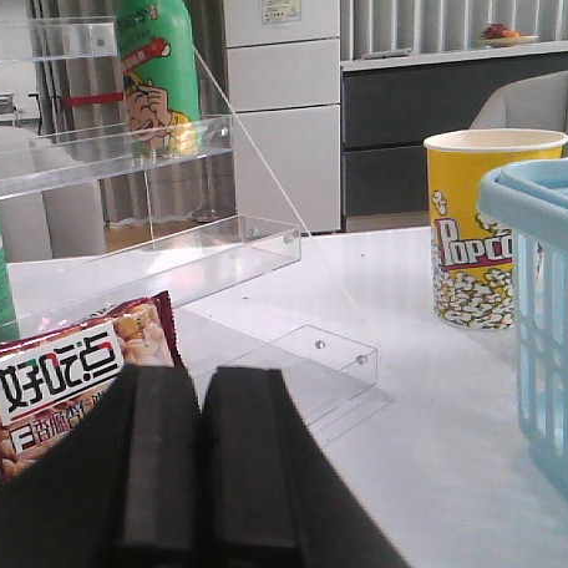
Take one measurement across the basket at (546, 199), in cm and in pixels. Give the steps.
Real size ≈ 19.6 cm
Edge pixels: (539, 161), (539, 463)
Size in the image = 463 − 161 = 302 px
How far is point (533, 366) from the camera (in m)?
0.383
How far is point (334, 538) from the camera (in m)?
0.071
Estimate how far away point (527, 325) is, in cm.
38.2
